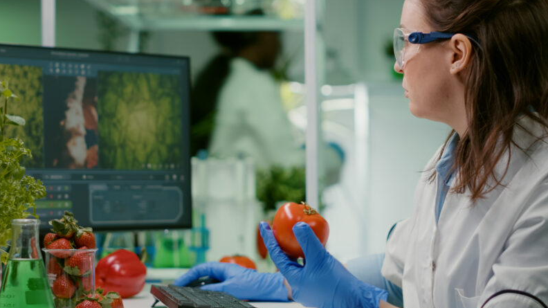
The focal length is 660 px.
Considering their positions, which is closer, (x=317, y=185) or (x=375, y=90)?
(x=317, y=185)

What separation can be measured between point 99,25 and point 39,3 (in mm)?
1119

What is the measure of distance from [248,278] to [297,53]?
1554 millimetres

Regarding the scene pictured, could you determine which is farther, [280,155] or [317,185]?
[280,155]

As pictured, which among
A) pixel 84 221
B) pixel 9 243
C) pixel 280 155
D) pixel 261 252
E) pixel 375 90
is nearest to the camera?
pixel 9 243

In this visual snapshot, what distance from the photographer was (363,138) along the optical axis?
12.7ft

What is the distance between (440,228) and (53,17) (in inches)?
51.6

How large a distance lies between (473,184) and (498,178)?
0.16 feet

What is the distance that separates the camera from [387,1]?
3931mm

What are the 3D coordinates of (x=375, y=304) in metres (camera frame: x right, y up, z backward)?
(0.19, -0.28, -1.21)

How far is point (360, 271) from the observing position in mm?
1713

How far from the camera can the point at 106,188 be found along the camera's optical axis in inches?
68.2

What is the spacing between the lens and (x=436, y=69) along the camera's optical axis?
1.40 metres

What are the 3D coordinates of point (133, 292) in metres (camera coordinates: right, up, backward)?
(-0.35, -0.34, -1.62)

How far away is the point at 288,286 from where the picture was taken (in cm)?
159

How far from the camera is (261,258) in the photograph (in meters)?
2.15

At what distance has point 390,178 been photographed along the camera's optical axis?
12.7ft

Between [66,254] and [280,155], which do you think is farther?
[280,155]

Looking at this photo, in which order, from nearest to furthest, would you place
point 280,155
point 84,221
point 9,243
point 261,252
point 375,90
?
point 9,243 → point 84,221 → point 261,252 → point 280,155 → point 375,90

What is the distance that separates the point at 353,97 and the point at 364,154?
35 cm

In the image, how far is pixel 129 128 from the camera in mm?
1809

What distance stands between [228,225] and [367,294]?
3.27ft

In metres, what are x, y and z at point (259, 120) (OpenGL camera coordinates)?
(-0.06, 0.14, -2.78)
